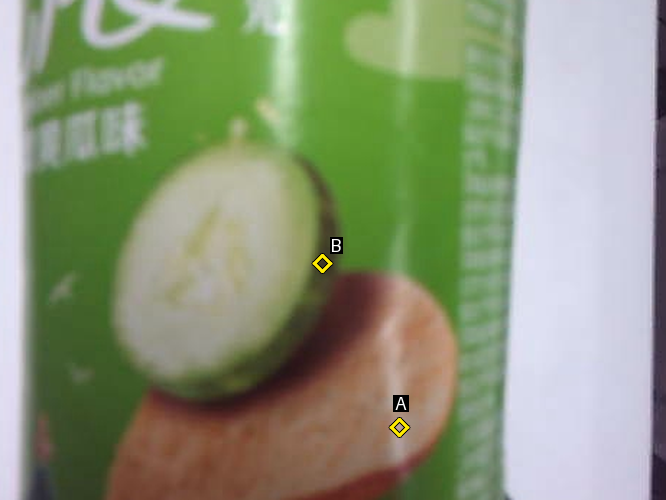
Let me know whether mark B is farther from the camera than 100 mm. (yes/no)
No.
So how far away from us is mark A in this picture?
65 mm.
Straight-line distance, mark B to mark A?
18 mm.
